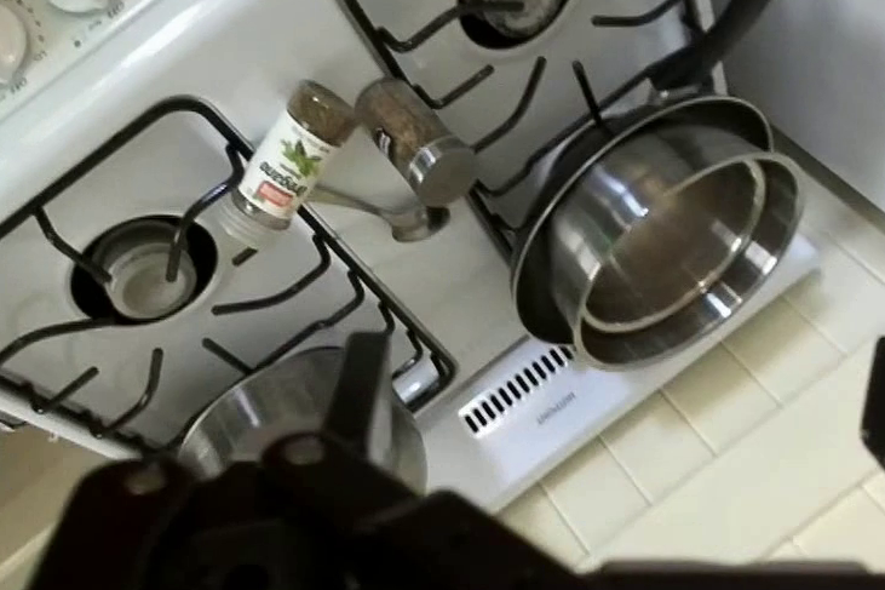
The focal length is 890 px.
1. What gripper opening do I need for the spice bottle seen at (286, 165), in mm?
About 44 mm, judging by the image.
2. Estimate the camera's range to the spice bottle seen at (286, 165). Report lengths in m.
About 0.575 m from the camera.
